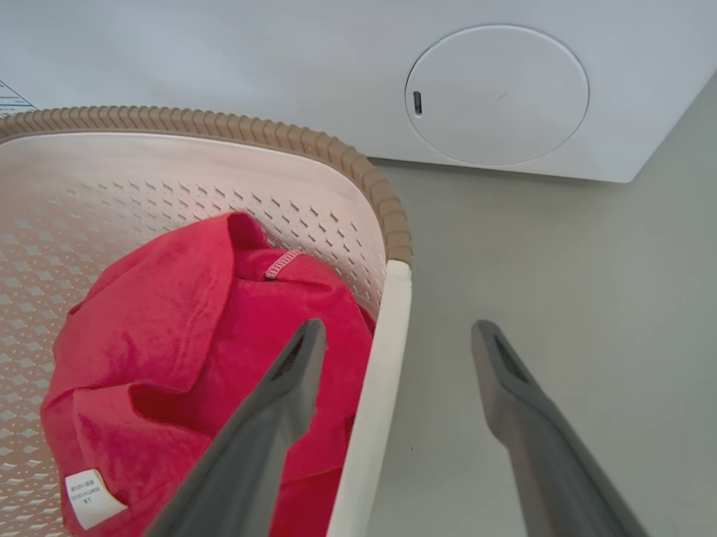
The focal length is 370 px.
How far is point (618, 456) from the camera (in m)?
0.243
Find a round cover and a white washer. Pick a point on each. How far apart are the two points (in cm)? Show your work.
Round cover: at (497, 97), depth ≈ 22.9 cm
White washer: at (288, 60), depth ≈ 22.9 cm
Difference across the image ≈ 13.3 cm
Depth difference = 22.9 − 22.9 = 0.0 cm
Total distance = √(difference across the image² + depth difference²) = √(13.3² + 0.0²) = 13.3 cm
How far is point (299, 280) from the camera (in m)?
0.219
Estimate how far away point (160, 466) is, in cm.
20.0
